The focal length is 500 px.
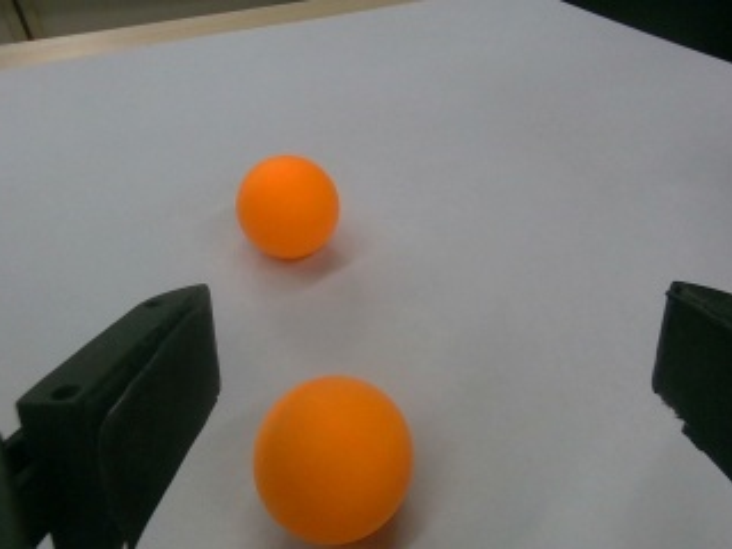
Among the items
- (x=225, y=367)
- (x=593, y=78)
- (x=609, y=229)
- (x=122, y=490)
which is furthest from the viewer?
(x=593, y=78)

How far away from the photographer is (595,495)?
14.5 centimetres

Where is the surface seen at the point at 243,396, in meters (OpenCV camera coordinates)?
(-0.039, 0.039, 0.161)

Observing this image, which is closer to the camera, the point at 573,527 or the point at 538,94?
the point at 573,527

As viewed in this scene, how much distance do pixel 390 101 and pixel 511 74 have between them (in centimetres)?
11.0

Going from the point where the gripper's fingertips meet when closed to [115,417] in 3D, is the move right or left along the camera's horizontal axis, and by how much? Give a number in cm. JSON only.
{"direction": "left", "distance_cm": 4.6}

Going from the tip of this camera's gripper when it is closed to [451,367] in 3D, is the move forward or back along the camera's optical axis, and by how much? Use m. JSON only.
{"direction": "forward", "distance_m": 0.062}

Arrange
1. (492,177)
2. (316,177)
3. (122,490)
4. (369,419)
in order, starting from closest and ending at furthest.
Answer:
(122,490) < (369,419) < (316,177) < (492,177)

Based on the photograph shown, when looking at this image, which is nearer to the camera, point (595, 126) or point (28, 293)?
point (28, 293)

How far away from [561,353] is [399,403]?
6.6 cm

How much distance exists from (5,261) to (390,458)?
0.173 metres

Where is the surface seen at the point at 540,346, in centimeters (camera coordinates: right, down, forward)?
(6.6, 2.7, 18.3)

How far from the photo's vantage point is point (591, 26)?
45.6 centimetres

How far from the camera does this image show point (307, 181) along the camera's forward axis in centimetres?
18.7

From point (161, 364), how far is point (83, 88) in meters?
0.292

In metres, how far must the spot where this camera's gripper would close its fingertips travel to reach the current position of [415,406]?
0.061

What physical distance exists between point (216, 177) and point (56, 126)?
9.8cm

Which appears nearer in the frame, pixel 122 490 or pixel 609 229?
pixel 122 490

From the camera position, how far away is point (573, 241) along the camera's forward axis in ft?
0.752

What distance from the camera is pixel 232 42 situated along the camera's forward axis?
365 millimetres

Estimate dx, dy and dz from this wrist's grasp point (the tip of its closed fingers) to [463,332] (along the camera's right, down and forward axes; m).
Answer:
(0.022, 0.014, 0.073)

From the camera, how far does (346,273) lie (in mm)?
204

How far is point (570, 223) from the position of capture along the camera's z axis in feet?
0.783

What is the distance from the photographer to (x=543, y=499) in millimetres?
143

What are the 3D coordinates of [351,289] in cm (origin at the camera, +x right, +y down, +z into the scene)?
(-0.6, 0.6, 19.8)

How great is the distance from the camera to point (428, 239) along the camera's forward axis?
0.733 feet
